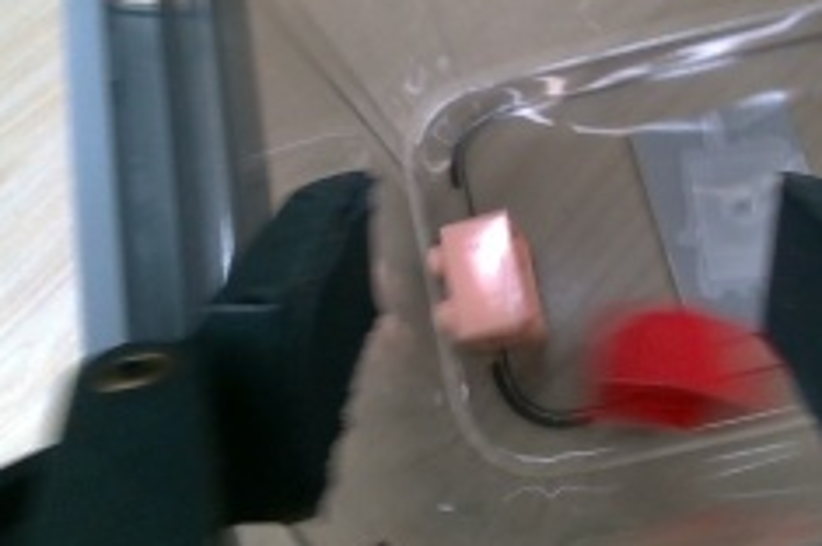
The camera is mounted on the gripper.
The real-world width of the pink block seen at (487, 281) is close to 1.0 inches.
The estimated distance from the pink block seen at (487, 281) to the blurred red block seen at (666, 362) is 2.3 inches.
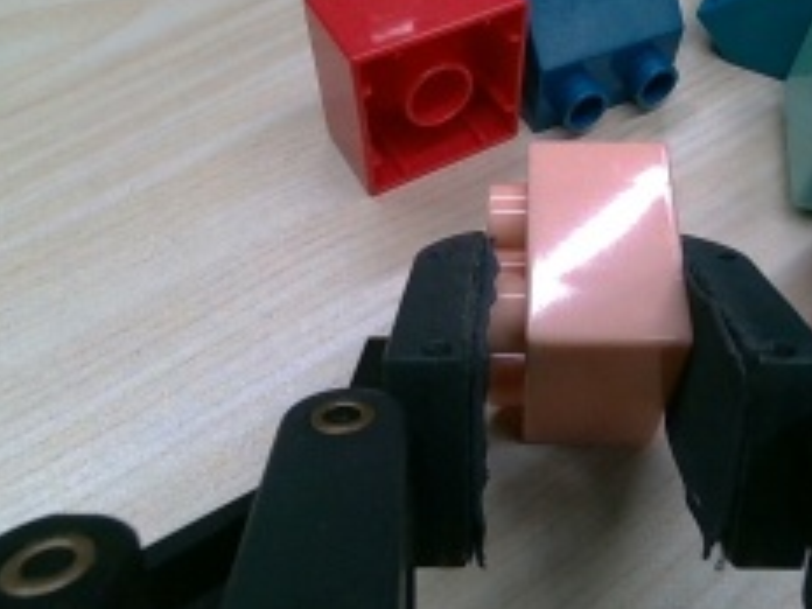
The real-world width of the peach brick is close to 0.9 inches.
